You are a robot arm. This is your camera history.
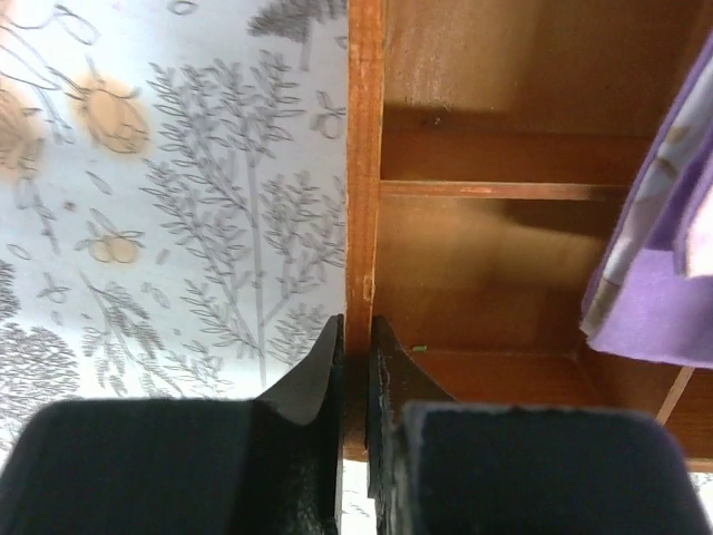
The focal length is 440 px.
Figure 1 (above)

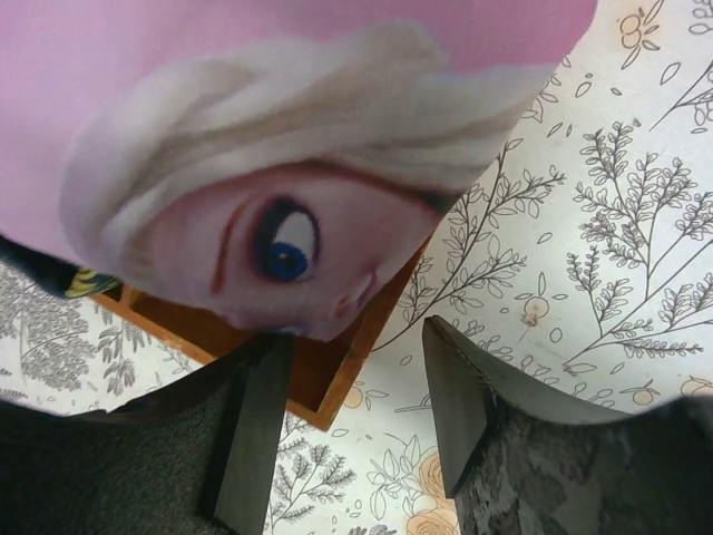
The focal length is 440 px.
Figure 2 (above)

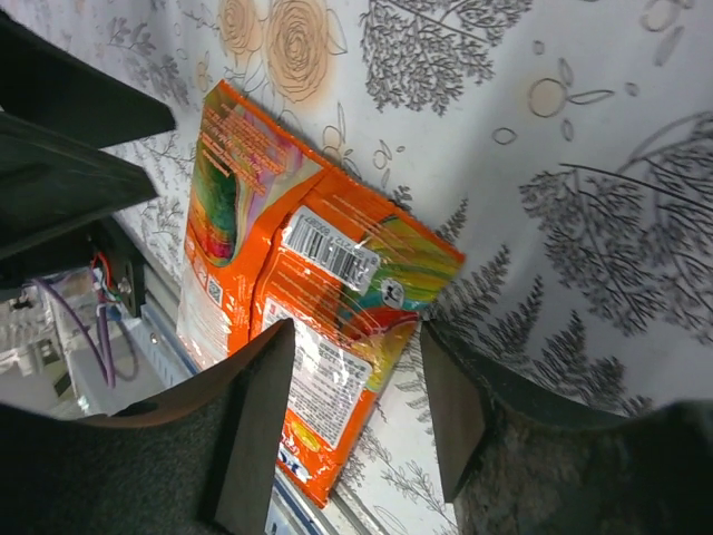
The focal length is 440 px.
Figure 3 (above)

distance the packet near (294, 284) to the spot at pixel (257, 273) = 18 mm
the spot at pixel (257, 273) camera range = 171 mm
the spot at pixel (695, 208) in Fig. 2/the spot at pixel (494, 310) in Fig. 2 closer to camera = the spot at pixel (695, 208) in Fig. 2
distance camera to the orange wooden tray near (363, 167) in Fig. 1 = 89 mm
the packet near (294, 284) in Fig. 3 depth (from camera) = 164 mm
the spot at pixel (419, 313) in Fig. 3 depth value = 149 mm
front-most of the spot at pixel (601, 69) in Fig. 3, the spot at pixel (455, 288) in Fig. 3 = the spot at pixel (601, 69) in Fig. 3
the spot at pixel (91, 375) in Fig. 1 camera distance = 183 mm
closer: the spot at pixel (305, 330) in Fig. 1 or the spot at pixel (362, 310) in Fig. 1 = the spot at pixel (362, 310) in Fig. 1
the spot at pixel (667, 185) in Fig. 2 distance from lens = 141 mm
